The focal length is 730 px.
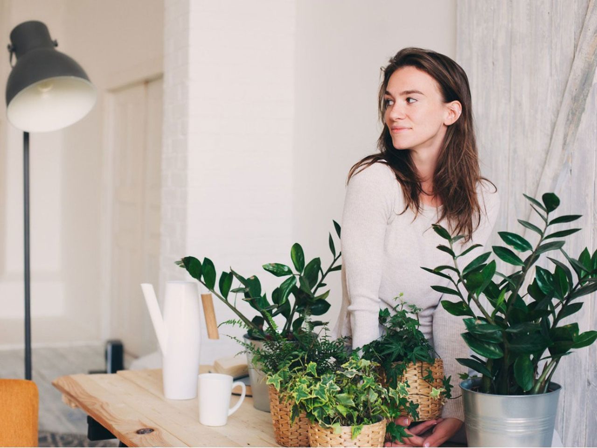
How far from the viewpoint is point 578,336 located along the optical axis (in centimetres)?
122

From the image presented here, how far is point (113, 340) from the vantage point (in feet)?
16.2

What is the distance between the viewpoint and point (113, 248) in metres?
5.96

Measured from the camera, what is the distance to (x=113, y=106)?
5875mm

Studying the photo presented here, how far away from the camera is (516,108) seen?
7.29ft

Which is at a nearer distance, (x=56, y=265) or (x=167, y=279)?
(x=167, y=279)

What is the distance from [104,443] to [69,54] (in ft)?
13.2

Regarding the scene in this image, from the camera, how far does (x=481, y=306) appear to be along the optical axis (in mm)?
1228

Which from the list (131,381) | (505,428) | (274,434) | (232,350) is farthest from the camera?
(232,350)

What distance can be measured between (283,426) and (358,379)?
0.21 metres

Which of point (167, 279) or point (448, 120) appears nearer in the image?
point (448, 120)

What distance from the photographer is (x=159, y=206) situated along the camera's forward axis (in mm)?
5008

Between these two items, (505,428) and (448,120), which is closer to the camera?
(505,428)

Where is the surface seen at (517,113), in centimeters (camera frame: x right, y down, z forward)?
(67, -34, 222)

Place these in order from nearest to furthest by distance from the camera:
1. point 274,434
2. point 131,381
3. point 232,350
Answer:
point 274,434
point 131,381
point 232,350

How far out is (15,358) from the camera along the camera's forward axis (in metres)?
5.66

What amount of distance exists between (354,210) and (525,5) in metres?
1.05

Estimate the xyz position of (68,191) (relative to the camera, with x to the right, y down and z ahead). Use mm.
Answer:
(-2090, -299, 6645)

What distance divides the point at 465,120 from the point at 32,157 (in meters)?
5.68

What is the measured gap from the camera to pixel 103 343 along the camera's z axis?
19.9 ft

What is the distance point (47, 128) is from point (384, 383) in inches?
81.0

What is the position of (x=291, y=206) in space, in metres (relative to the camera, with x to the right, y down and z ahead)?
(-0.03, -0.09, 3.65)

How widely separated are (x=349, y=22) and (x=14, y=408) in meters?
2.20
